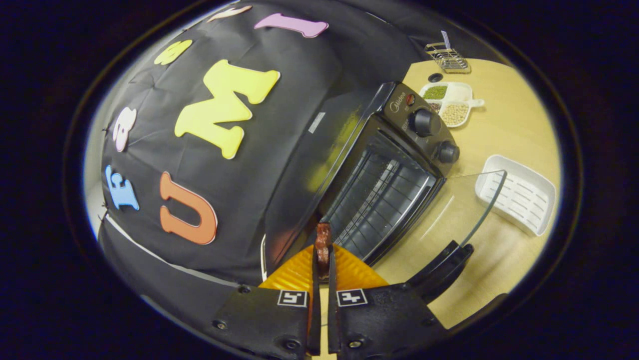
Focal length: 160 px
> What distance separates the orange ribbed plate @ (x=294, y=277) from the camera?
Approximately 8.0 centimetres.
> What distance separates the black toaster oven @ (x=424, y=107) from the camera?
Approximately 13.6 centimetres.
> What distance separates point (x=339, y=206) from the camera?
Approximately 39.1 centimetres.
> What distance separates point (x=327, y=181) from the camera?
Approximately 14.9 centimetres.
